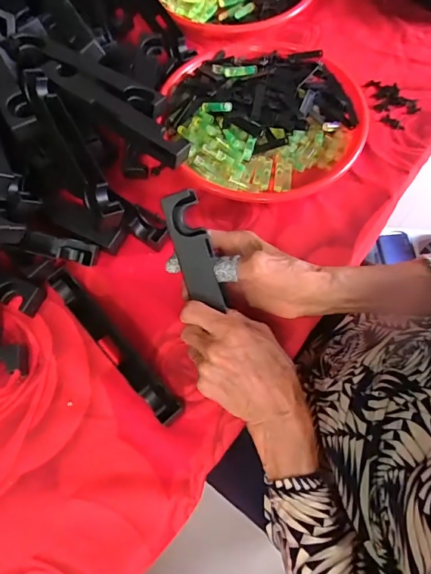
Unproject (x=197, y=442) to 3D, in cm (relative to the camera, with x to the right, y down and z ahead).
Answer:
(-1.6, 14.5, 40.2)

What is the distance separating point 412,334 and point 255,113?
30.4 cm

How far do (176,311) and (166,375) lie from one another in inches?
2.76

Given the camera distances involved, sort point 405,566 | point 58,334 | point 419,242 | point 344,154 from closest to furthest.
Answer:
point 405,566 < point 58,334 < point 344,154 < point 419,242

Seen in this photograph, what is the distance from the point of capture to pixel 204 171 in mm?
500

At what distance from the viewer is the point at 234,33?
61.8 centimetres

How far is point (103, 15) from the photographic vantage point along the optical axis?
61.5 centimetres

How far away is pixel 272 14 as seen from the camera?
2.073 feet

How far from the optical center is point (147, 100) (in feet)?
1.691

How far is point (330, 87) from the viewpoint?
21.32 inches

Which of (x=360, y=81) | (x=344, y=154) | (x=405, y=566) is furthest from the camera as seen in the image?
(x=360, y=81)

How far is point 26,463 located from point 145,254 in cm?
24.1

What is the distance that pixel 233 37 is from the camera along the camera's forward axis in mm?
623

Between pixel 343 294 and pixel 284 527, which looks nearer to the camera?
pixel 284 527

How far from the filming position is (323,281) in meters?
0.390

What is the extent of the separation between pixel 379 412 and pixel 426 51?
1.735 feet

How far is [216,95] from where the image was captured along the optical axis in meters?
0.519

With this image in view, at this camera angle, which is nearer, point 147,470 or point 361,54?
point 147,470

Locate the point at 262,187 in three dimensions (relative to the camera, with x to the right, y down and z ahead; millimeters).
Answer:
(55, -117, 511)

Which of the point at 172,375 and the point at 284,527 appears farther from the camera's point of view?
the point at 172,375

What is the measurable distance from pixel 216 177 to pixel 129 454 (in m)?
0.309

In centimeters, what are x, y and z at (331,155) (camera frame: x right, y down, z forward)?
(14.0, -15.9, 52.4)

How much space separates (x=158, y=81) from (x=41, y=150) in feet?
0.599
